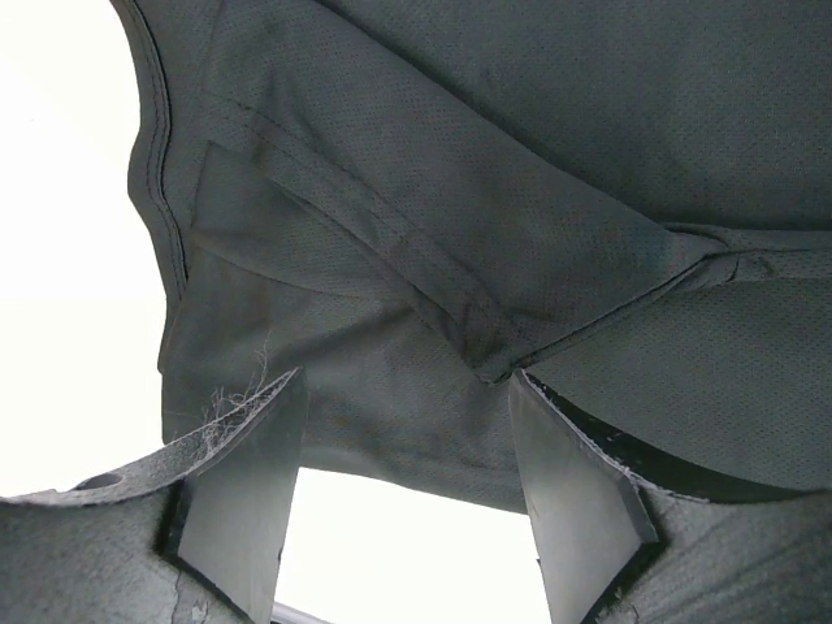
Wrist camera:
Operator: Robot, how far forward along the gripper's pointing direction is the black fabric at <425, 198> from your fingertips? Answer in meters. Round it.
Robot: 0.06 m ahead.
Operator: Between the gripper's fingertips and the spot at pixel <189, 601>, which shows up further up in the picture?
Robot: The gripper's fingertips are further up in the picture.
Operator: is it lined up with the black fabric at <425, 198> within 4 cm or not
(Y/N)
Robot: Y
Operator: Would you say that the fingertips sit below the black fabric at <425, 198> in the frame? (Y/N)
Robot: Y.
